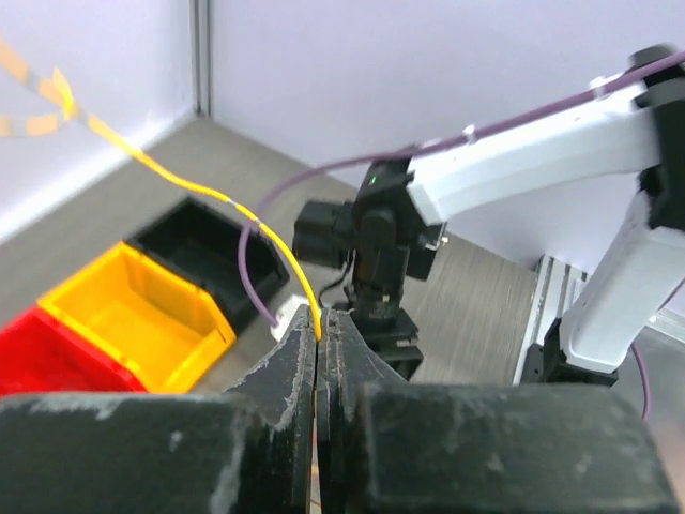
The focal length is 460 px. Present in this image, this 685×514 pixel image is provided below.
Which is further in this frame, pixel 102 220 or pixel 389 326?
pixel 102 220

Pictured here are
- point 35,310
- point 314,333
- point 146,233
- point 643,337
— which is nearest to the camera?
point 314,333

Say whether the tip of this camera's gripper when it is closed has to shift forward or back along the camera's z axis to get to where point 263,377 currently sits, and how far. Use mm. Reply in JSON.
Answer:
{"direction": "back", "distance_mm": 62}

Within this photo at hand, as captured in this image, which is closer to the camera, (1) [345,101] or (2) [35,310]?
(2) [35,310]

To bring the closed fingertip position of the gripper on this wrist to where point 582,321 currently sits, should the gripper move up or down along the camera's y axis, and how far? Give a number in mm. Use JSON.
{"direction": "down", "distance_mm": 47}

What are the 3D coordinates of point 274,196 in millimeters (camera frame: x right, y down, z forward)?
(-115, -102, 778)

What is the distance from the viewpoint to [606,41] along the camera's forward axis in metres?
0.60

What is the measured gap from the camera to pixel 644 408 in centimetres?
64.9

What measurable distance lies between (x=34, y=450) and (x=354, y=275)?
46.1 centimetres

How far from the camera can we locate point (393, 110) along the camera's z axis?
2.578 feet

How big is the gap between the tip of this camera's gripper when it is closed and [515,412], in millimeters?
117

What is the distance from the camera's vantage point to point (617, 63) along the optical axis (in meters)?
0.61

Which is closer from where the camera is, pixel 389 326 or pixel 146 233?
pixel 389 326

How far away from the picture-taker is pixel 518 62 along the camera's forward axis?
65.8cm

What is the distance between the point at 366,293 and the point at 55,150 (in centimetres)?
53.4

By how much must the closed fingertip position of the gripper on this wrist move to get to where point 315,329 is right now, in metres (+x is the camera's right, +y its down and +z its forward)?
(-0.001, 0.000, -0.029)

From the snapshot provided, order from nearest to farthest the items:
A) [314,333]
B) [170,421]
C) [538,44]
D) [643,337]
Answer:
1. [170,421]
2. [314,333]
3. [538,44]
4. [643,337]

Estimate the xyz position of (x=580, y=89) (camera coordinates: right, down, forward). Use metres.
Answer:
(0.331, -0.233, 0.646)

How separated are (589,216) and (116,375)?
2.365 feet

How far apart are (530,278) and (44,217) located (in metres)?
0.77

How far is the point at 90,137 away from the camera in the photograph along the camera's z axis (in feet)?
2.40

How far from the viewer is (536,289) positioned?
0.77m

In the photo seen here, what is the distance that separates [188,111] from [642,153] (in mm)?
828

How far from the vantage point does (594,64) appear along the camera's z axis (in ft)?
2.04

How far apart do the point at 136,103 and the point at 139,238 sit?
0.34 meters

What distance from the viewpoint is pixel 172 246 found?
2.172 feet

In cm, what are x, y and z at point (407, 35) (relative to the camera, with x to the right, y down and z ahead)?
(9.8, -33.5, 70.2)
